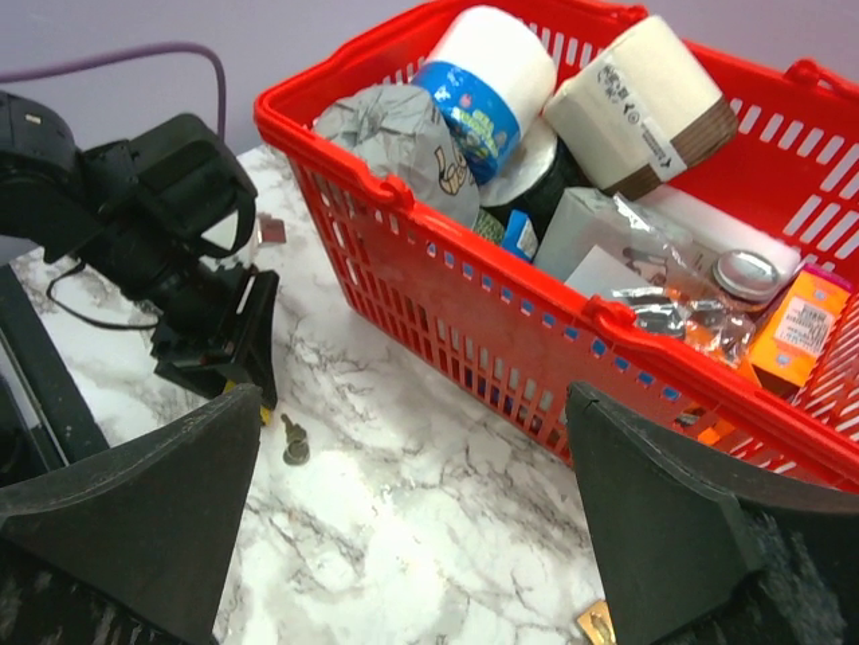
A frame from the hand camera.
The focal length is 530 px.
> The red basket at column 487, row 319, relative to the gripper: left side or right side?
right
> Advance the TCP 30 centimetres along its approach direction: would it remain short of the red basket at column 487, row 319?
no
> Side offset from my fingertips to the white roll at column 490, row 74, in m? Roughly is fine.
0.05 metres to the right
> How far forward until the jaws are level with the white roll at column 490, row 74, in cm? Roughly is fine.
34 centimetres
